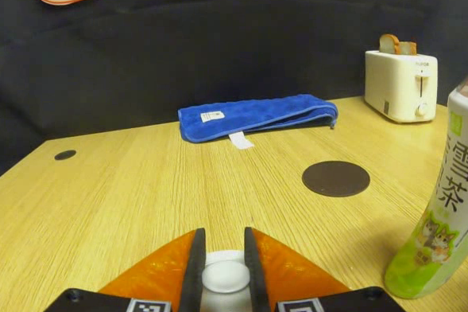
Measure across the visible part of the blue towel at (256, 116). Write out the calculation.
Real size ~ 33.5 cm
Edges: (180, 126), (336, 107)
Apparent size = sqrt((336 - 180)**2 + (126 - 107)**2) = 157 px
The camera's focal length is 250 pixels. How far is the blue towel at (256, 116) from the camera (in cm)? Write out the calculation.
Distance from the camera = focal length * real size / apparent size = 250 * 33.5 / 157 = 53.3 cm
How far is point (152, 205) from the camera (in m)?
0.32
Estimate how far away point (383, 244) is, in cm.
18.4
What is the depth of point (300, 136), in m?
0.47
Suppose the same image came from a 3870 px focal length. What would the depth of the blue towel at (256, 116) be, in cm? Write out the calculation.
Distance from the camera = focal length * real size / apparent size = 3870 * 33.5 / 157 = 825.8 cm
